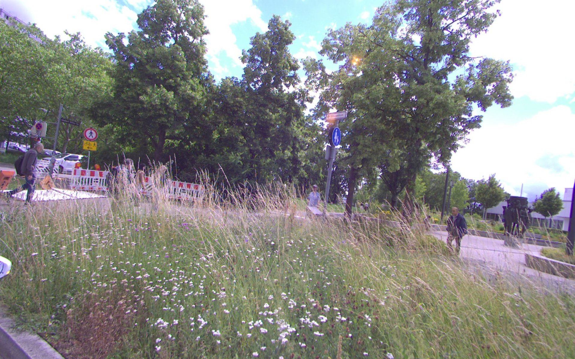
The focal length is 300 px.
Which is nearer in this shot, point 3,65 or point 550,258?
point 550,258

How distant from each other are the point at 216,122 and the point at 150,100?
3.50 m

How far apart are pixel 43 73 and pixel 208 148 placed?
81.8 ft

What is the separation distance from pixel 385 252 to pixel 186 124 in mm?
13614

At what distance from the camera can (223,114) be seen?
16.8m

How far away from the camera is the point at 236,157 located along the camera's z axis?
15.6 meters

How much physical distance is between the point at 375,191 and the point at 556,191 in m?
27.0

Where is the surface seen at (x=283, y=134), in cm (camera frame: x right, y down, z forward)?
(-36, -321, 1847)

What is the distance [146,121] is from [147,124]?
0.19 metres

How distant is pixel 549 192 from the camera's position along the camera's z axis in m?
31.4

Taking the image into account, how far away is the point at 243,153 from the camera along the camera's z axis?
17198 mm

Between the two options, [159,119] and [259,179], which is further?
[259,179]

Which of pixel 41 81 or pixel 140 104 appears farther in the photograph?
pixel 41 81

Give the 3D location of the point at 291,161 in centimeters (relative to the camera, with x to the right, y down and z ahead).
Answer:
(19, -177, 2065)

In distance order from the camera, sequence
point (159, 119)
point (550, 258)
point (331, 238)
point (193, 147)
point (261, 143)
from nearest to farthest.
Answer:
point (331, 238) < point (550, 258) < point (159, 119) < point (261, 143) < point (193, 147)

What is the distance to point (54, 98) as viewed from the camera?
2853 cm

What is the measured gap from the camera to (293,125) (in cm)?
2026

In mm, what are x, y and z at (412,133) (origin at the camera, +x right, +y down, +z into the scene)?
(4811, -2008, 11483)

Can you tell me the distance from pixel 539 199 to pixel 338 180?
25.2m

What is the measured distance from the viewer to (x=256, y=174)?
1836 cm

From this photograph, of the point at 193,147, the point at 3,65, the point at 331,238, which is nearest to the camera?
the point at 331,238

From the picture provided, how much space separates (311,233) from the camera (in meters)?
5.41

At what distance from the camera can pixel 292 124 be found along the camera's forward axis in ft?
64.2
